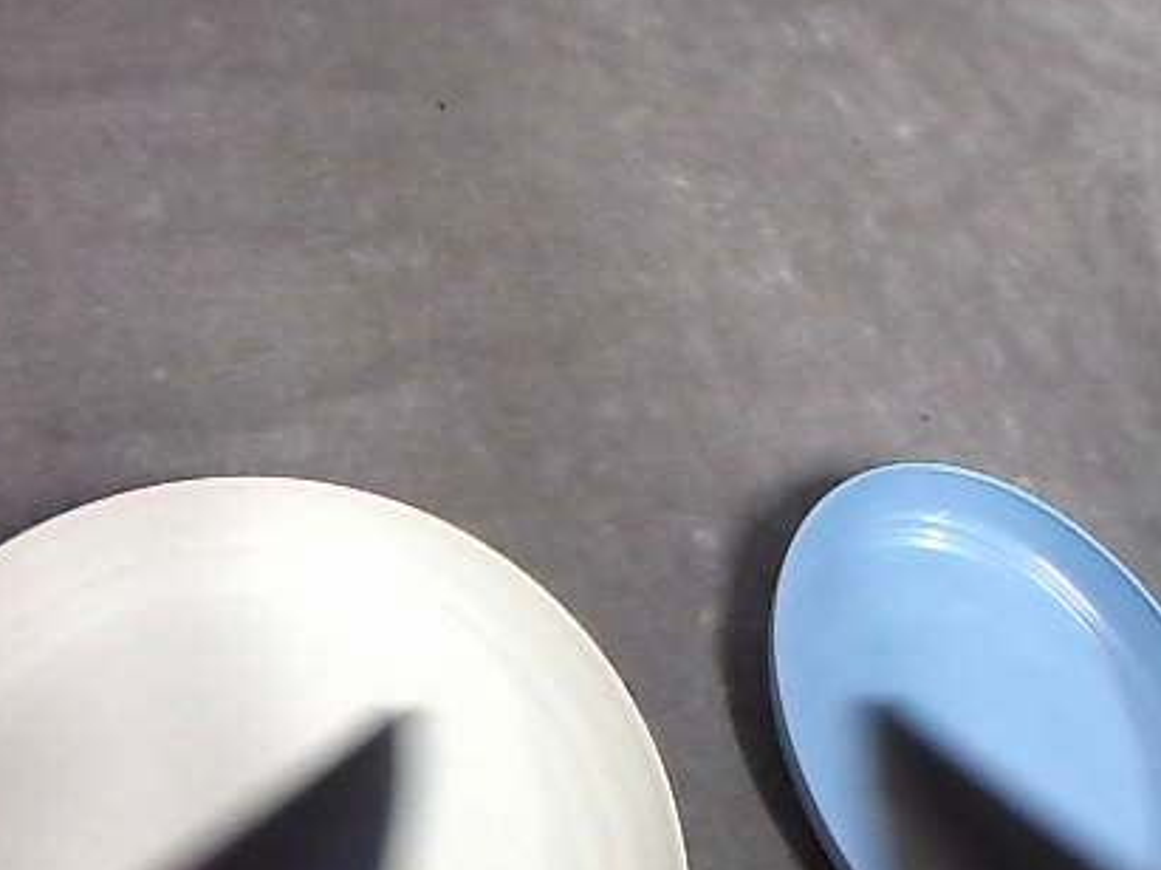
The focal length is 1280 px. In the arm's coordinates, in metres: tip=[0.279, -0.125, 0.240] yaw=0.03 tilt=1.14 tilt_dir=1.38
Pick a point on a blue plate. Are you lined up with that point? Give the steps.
Blue plate: pixel (1018, 696)
Going straight down, the gripper lands: below the image
Offset right in the image: about 0.245 m
Offset up in the image: about 0.178 m
Image right, in the arm's axes = (cos(yaw), sin(yaw)) = (cos(0.03), sin(0.03)) = (1.000, 0.030)
Image up, in the arm's axes = (-sin(yaw), cos(yaw)) = (-0.030, 1.000)
Move = offset right * image right + offset up * image up = 0.245 * (1.000, 0.030) + 0.178 * (-0.030, 1.000) = (0.240, 0.185) m
Goal = tip + move = (0.279, -0.125) + (0.240, 0.185) = (0.519, 0.060) m
Distance to move = sqrt(0.240^2 + 0.185^2) = 0.303 m
Lined up (within 0.02 m)? 0.303 >= 0.02, so no
